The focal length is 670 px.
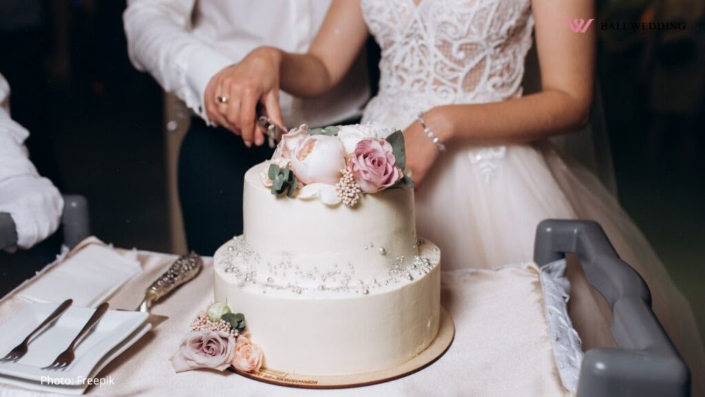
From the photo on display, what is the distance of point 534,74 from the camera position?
63.4 inches

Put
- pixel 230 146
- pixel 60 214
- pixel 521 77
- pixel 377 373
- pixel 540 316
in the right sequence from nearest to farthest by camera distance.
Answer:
1. pixel 377 373
2. pixel 540 316
3. pixel 60 214
4. pixel 521 77
5. pixel 230 146

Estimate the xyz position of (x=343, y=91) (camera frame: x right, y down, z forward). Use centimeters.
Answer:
(-3, -29, 185)

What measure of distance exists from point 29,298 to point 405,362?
62cm

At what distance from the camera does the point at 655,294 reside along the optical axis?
1.54 metres

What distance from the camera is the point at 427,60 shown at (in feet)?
5.02

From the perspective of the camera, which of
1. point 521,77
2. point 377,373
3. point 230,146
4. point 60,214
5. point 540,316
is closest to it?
point 377,373

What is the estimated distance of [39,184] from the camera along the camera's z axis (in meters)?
1.27

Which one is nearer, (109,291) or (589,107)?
(109,291)

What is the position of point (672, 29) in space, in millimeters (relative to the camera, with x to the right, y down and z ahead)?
(1249, -659, 2623)

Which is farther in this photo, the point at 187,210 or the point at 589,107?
the point at 187,210

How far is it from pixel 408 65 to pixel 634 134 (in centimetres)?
306

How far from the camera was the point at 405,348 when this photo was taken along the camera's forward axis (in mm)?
909

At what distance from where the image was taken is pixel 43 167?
146 cm

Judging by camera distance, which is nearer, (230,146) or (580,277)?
(580,277)

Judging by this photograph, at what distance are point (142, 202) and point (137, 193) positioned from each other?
0.17 m

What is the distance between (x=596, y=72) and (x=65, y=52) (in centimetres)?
146

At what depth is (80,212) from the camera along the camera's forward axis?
1.31 meters

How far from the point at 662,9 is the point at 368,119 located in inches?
45.1

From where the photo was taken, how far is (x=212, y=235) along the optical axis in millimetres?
1808

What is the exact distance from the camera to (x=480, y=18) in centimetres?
144

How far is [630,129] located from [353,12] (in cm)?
302

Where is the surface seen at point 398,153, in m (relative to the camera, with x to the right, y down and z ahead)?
(0.06, -0.06, 0.87)
